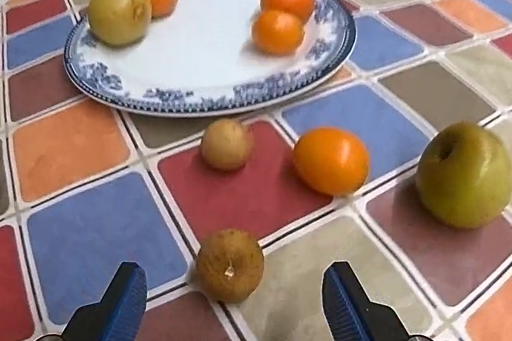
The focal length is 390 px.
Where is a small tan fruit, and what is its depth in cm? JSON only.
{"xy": [229, 259], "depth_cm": 14.2}
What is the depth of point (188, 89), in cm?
23.6
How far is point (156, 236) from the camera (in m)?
0.177
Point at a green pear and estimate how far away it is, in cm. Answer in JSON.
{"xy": [465, 182], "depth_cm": 14.5}
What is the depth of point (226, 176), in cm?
19.8
